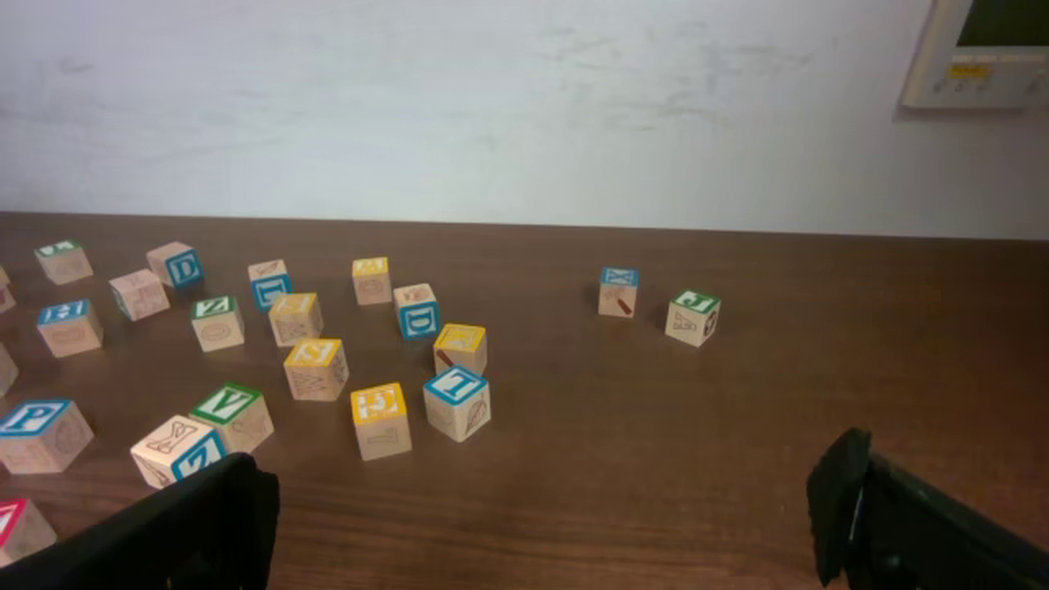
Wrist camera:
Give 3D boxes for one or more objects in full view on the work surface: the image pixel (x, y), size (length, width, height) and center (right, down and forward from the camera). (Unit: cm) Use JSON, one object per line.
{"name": "wooden alphabet block", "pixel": [379, 413], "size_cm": [3.0, 2.8, 3.1], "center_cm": [-8.8, 7.9, 32.8]}
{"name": "wooden alphabet block", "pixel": [458, 403], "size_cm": [3.2, 3.1, 3.1], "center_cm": [-4.2, 7.2, 34.2]}

